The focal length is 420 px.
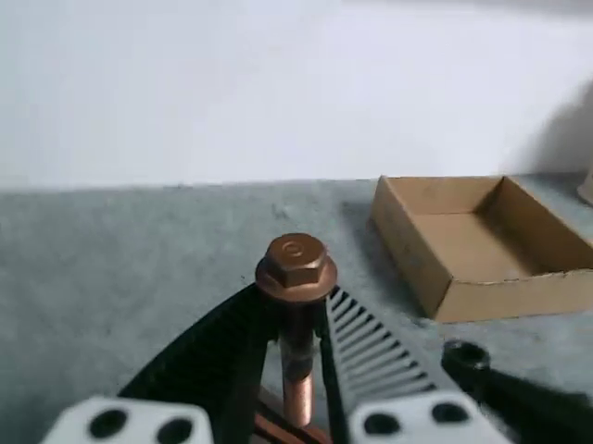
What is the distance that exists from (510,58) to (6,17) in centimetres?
54.5

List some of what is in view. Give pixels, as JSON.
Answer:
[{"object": "copper bolt", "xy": [295, 270]}]

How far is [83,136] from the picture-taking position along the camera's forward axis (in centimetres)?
43.9

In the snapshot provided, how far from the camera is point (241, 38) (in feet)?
1.40

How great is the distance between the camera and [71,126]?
0.43 meters

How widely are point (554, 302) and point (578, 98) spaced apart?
365mm

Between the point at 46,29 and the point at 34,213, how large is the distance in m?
0.18

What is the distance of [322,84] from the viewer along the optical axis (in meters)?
0.48

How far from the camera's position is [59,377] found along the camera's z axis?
0.27m

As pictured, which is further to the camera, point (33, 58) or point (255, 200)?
point (255, 200)

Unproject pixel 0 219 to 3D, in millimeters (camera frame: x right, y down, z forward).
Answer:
(-291, -2, 412)

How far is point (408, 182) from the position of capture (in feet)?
1.56

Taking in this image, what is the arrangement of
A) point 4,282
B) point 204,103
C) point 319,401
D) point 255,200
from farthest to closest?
point 255,200 → point 204,103 → point 4,282 → point 319,401

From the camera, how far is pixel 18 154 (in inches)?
16.96

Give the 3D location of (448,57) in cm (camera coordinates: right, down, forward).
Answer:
(18.1, -19.5, 49.8)

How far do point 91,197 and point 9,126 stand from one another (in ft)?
0.34

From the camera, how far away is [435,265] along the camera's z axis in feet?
1.17

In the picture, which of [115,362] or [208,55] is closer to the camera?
[115,362]
